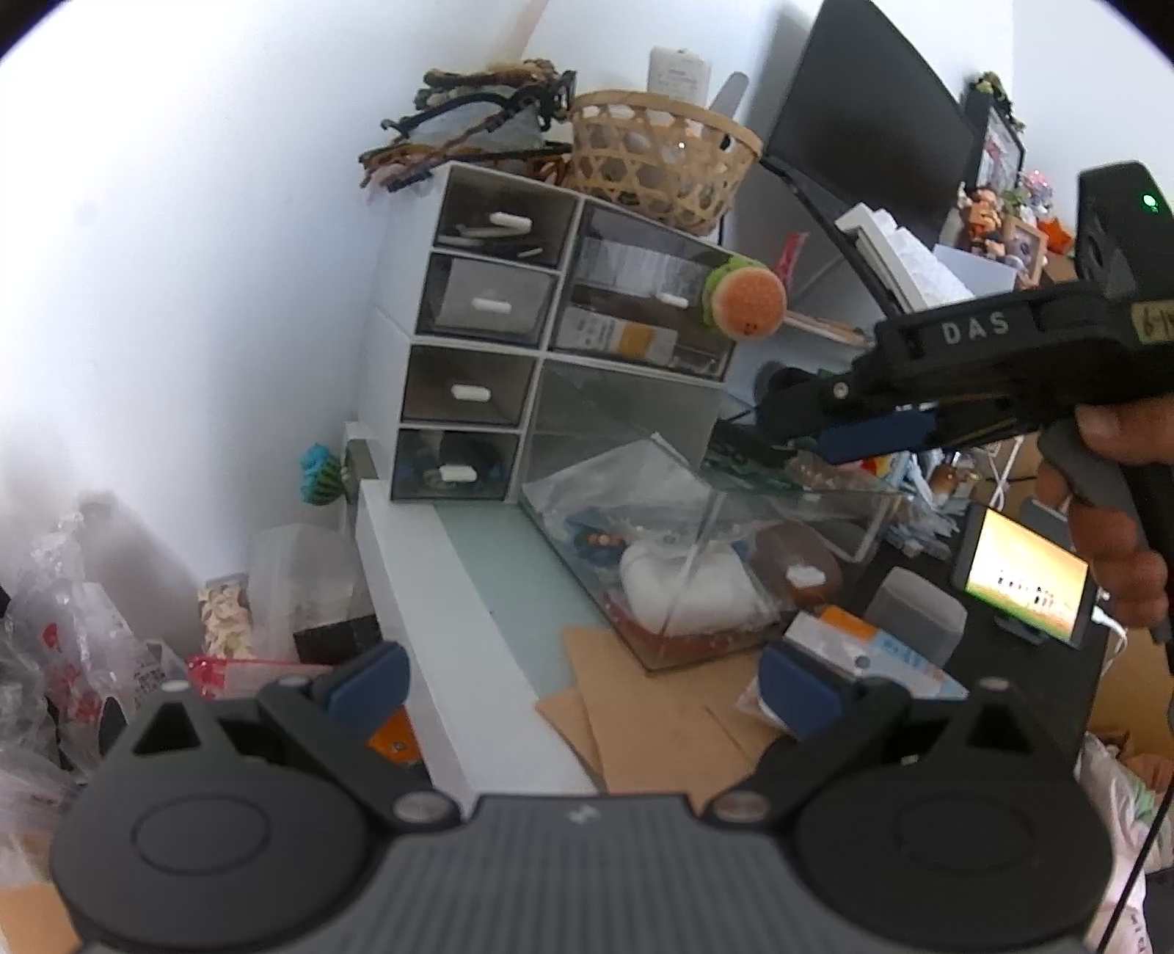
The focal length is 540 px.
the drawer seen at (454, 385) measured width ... 40 millimeters
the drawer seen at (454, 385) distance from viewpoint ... 274 millimeters
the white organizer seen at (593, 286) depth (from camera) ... 289 millimeters
